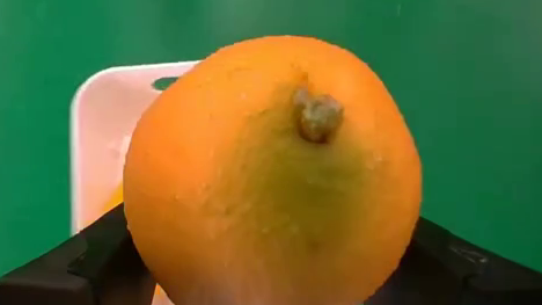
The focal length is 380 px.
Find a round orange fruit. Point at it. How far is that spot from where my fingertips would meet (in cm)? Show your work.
Where the fingertips would meet: at (253, 201), depth ≈ 11.0 cm
Round orange fruit: at (272, 184), depth ≈ 6.0 cm
Ahead = object depth - fingertip depth = 6.0 - 11.0 = -5.0 cm
Right of the fingertips ≈ -0.2 cm
Down from the fingertips ≈ -1.1 cm
Total distance = √(ahead² + right² + down²) = √((-5.0)² + (-0.2)² + (-1.1)²) = 5.1 cm
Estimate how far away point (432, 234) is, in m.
0.074
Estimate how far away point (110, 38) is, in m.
0.284
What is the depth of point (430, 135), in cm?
27.9
